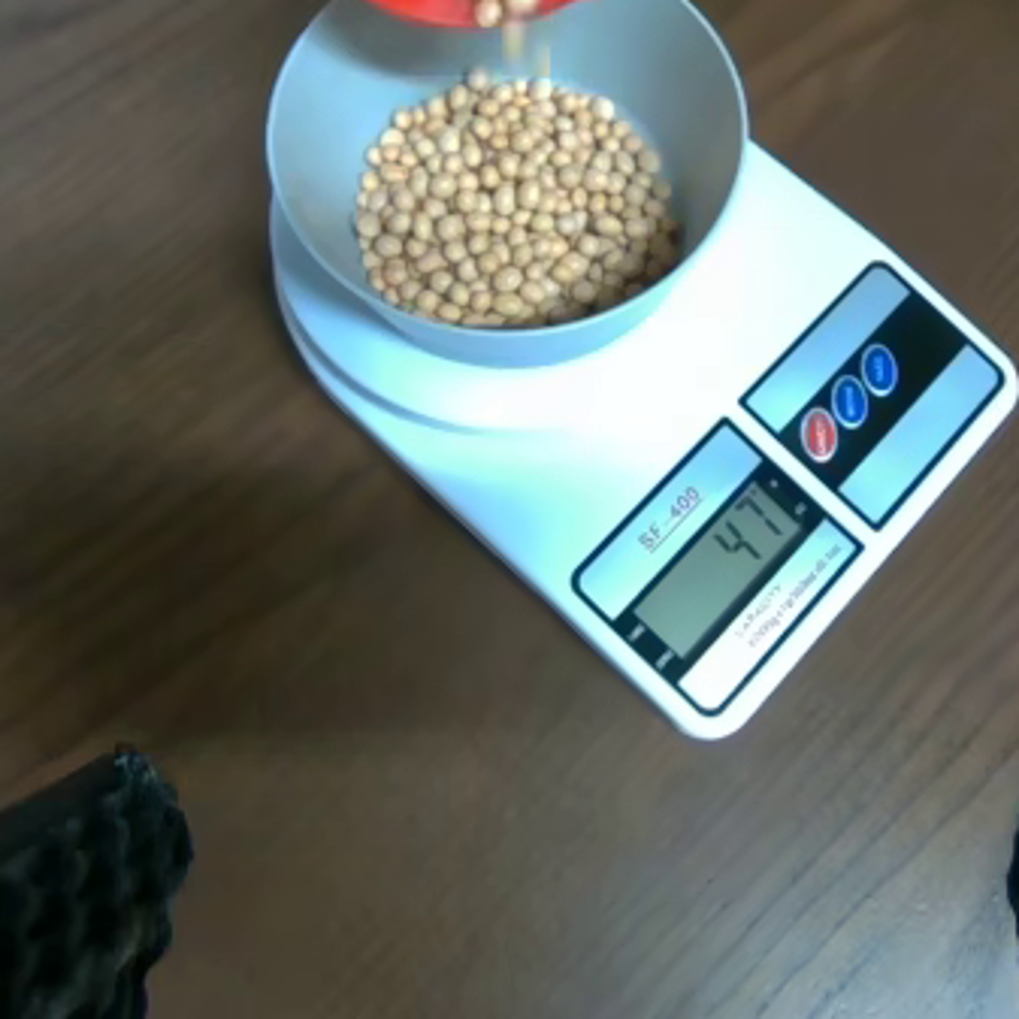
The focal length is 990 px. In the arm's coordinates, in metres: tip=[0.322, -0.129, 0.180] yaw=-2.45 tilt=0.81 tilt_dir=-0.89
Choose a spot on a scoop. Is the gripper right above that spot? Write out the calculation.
Scoop: pixel (433, 10)
Going straight down, the gripper lands at: (589, 836)
Error right in the picture ≈ -0.036 m
Error up in the picture ≈ 0.165 m
Picture right, in the arm's axes = (cos(yaw), sin(yaw)) = (cos(-2.45), sin(-2.45)) = (-0.770, -0.638)
Picture up, in the arm's axes = (-sin(yaw), cos(yaw)) = (0.638, -0.770)
Move = error right · picture right + error up · picture up = -0.036 · (-0.770, -0.638) + 0.165 · (0.638, -0.770) = (0.133, -0.104) m
Target = tip + move = (0.322, -0.129) + (0.133, -0.104) = (0.455, -0.233) m
Length of the move = √(0.133² + (-0.104)²) = 0.169 m
Lined up (within 0.02 m)? 0.169 ≥ 0.02, so no
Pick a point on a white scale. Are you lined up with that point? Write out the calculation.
White scale: pixel (696, 473)
Going straight down, the gripper lands at: (589, 836)
Error right in the picture ≈ 0.030 m
Error up in the picture ≈ 0.099 m
Picture right, in the arm's axes = (cos(yaw), sin(yaw)) = (cos(-2.45), sin(-2.45)) = (-0.770, -0.638)
Picture up, in the arm's axes = (-sin(yaw), cos(yaw)) = (0.638, -0.770)
Move = error right · picture right + error up · picture up = 0.030 · (-0.770, -0.638) + 0.099 · (0.638, -0.770) = (0.040, -0.095) m
Target = tip + move = (0.322, -0.129) + (0.040, -0.095) = (0.362, -0.224) m
Length of the move = √(0.040² + (-0.095)²) = 0.103 m
Lined up (within 0.02 m)? 0.103 ≥ 0.02, so no
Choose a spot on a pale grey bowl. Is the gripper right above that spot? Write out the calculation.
Pale grey bowl: pixel (636, 46)
Going straight down, the gripper lands at: (589, 836)
Error right in the picture ≈ 0.010 m
Error up in the picture ≈ 0.210 m
Picture right, in the arm's axes = (cos(yaw), sin(yaw)) = (cos(-2.45), sin(-2.45)) = (-0.770, -0.638)
Picture up, in the arm's axes = (-sin(yaw), cos(yaw)) = (0.638, -0.770)
Move = error right · picture right + error up · picture up = 0.010 · (-0.770, -0.638) + 0.210 · (0.638, -0.770) = (0.126, -0.168) m
Target = tip + move = (0.322, -0.129) + (0.126, -0.168) = (0.448, -0.297) m
Length of the move = √(0.126² + (-0.168)²) = 0.210 m
Lined up (within 0.02 m)? 0.210 ≥ 0.02, so no
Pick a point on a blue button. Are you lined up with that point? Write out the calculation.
Blue button: pixel (878, 358)
Going straight down, the gripper lands at: (589, 836)
Error right in the picture ≈ 0.086 m
Error up in the picture ≈ 0.138 m
Picture right, in the arm's axes = (cos(yaw), sin(yaw)) = (cos(-2.45), sin(-2.45)) = (-0.770, -0.638)
Picture up, in the arm's axes = (-sin(yaw), cos(yaw)) = (0.638, -0.770)
Move = error right · picture right + error up · picture up = 0.086 · (-0.770, -0.638) + 0.138 · (0.638, -0.770) = (0.022, -0.161) m
Target = tip + move = (0.322, -0.129) + (0.022, -0.161) = (0.344, -0.290) m
Length of the move = √(0.022² + (-0.161)²) = 0.162 m
Lined up (within 0.02 m)? 0.162 ≥ 0.02, so no
